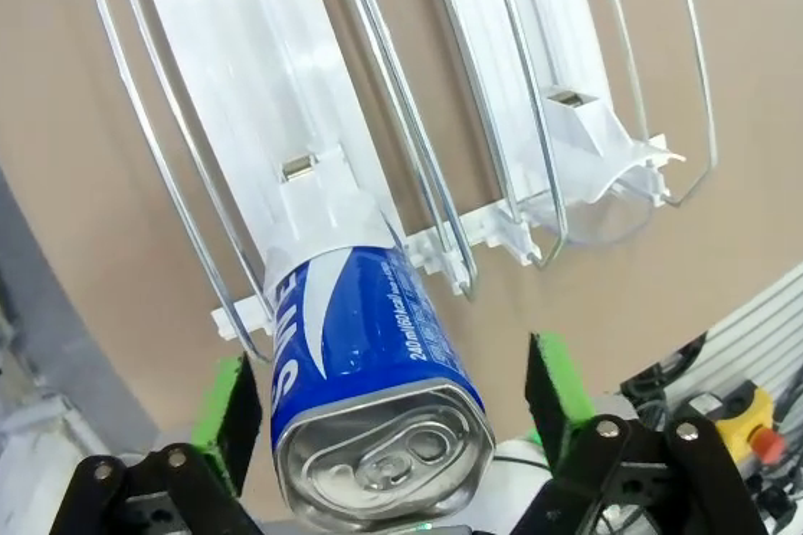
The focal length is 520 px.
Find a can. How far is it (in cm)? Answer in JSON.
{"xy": [380, 433], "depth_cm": 10.7}
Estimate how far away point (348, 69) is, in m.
0.216
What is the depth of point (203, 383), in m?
0.257
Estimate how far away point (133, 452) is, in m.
1.349
